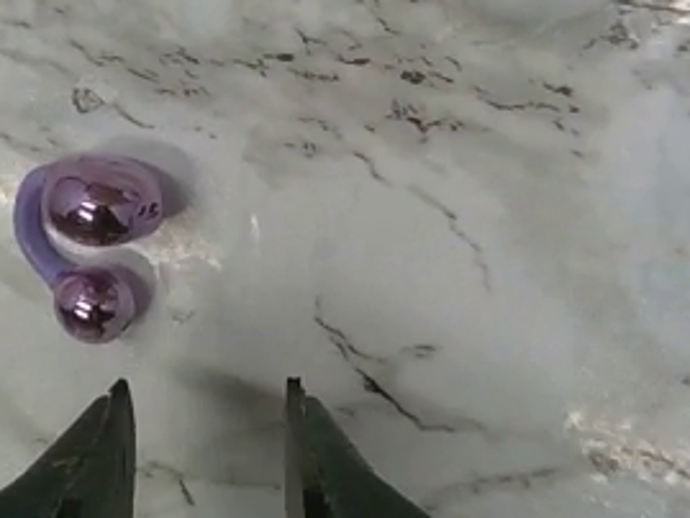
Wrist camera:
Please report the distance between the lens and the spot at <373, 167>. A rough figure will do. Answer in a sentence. It's about 16 cm away.
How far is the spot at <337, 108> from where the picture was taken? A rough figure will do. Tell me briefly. Roughly 15 cm from the viewpoint.
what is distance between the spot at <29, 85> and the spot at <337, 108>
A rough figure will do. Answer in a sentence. It's about 5 cm.
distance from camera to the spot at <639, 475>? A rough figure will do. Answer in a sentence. It's 16 cm away.
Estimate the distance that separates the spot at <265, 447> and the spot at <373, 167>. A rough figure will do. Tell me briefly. Around 5 cm.
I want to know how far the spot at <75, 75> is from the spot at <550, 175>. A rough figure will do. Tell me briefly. 8 cm
